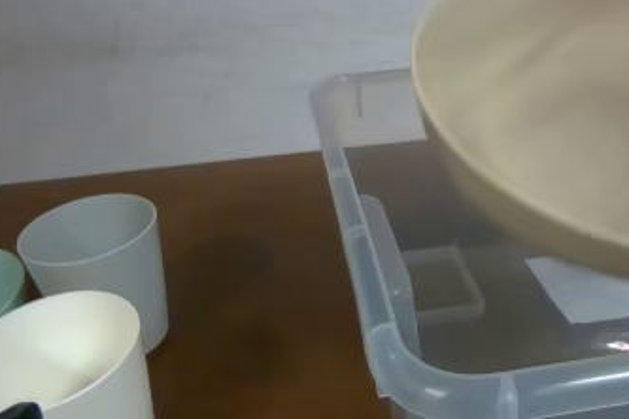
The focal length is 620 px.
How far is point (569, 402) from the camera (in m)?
0.153
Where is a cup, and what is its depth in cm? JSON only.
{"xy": [74, 231], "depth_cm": 36.8}
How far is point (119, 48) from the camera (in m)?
0.555
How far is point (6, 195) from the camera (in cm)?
58.5
